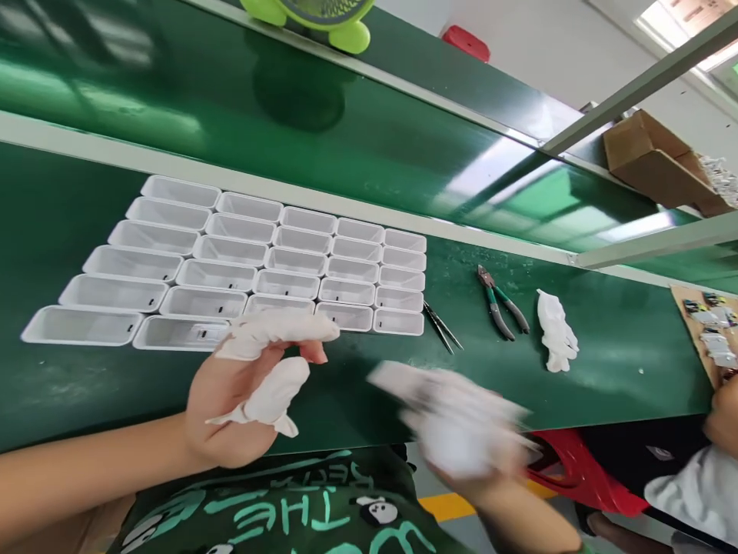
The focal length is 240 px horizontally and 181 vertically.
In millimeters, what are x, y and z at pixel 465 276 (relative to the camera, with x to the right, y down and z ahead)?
(150, -1, 369)

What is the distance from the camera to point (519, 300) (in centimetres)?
39.2

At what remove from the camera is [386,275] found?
0.335 meters

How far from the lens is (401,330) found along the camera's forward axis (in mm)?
293

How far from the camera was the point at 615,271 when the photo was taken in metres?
0.547

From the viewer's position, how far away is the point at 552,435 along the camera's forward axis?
2.475 ft

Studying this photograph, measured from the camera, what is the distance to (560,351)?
357 mm

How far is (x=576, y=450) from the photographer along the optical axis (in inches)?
28.88

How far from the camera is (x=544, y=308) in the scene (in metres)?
0.385

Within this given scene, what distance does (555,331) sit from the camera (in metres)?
0.365

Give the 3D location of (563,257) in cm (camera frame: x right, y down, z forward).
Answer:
(39.6, -5.2, 47.8)
